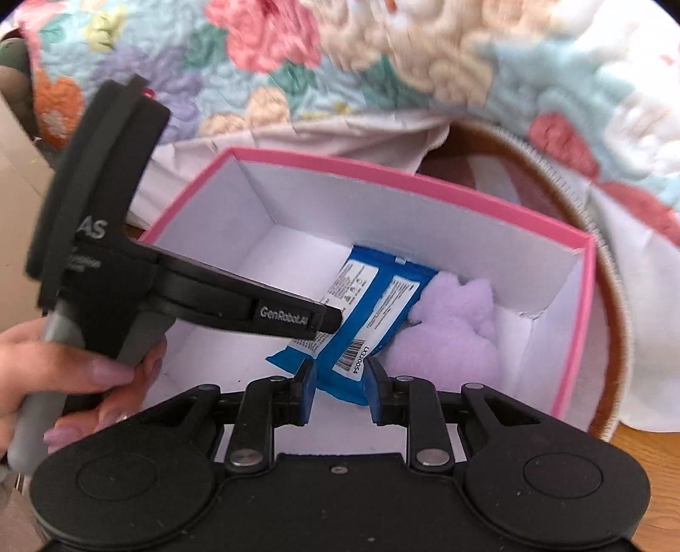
### Looking at this photo, what's the depth of pixel 207,504, in m?
Around 0.040m

### Can you estimate how far pixel 207,504 is from pixel 443,162, in m?
Around 0.282m

### Estimate the distance that separates pixel 474,294 and pixel 472,198. (in m)
Around 0.070m

### depth of pixel 246,176 relative to pixel 472,198, how much more
(in m)
Around 0.106m

### Figure out the depth difference between pixel 443,162 and the closer pixel 426,520
(in m)
Around 0.213m

### Calculate the distance from pixel 246,176 to pixel 491,216. (in m)
Around 0.212m

